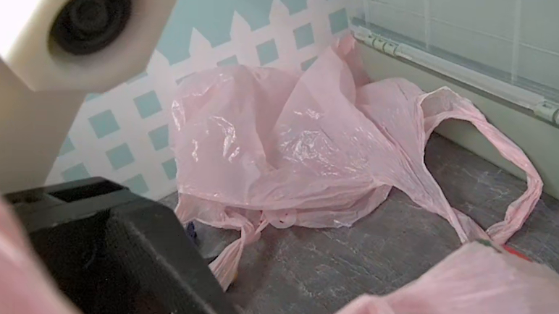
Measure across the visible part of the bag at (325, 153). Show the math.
True size: about 32.2 cm
Opposite edges: (176, 177), (495, 127)
Apparent size = sqrt((495 - 176)^2 + (177 - 127)^2) = 323 px
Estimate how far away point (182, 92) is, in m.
0.584
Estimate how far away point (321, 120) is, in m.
0.556
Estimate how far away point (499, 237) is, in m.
0.438
